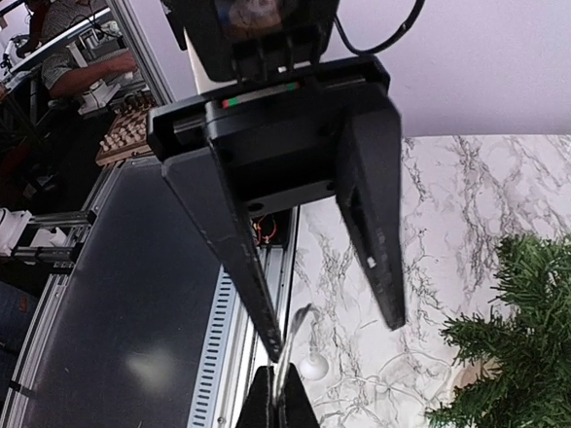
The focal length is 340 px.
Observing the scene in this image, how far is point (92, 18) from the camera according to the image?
65.0 centimetres

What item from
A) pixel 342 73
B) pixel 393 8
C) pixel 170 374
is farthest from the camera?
pixel 393 8

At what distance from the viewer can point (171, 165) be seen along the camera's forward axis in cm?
11.1

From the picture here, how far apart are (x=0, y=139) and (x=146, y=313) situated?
3.08m

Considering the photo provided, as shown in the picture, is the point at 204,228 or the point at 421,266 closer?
the point at 204,228

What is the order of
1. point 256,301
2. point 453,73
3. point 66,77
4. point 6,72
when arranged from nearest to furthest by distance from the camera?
point 256,301
point 453,73
point 66,77
point 6,72

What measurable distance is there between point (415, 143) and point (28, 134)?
3.42m

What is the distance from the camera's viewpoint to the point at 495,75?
57.4cm

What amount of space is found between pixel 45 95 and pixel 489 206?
3.90 meters

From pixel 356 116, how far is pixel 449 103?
66.3 centimetres

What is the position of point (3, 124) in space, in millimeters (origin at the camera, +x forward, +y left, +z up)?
(2302, 2660, 847)

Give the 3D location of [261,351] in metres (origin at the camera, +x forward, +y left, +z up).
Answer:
(0.472, 0.035, -0.205)

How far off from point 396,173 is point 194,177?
0.07 meters

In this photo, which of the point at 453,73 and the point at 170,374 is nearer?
the point at 170,374

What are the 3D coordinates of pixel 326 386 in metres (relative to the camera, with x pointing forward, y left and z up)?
(0.419, -0.058, -0.237)

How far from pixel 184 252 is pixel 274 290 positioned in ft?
0.66

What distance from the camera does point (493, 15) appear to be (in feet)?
1.56

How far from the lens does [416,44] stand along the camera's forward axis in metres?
0.56

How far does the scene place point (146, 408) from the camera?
43.5 cm

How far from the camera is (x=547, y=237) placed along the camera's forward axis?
1.544 ft

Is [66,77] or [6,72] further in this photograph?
[6,72]

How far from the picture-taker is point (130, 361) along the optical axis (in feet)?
1.61

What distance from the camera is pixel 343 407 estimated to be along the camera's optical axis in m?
0.40
